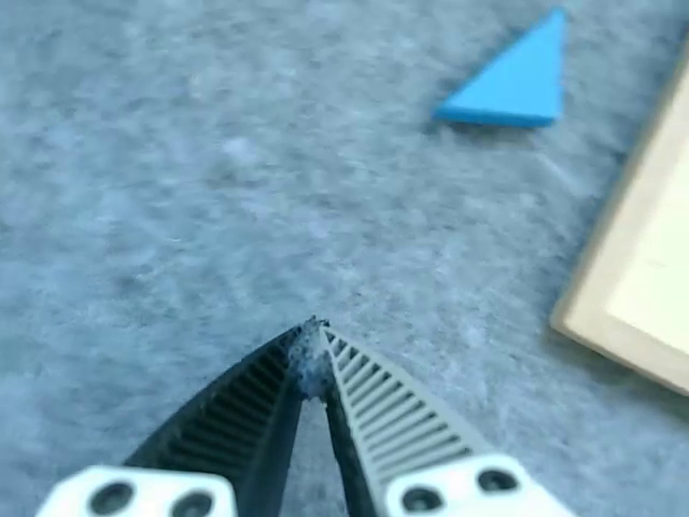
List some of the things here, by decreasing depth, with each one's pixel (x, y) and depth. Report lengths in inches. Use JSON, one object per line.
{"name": "wooden tray", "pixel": [627, 298], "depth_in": 5.3}
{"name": "blue triangle block", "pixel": [521, 87], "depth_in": 5.2}

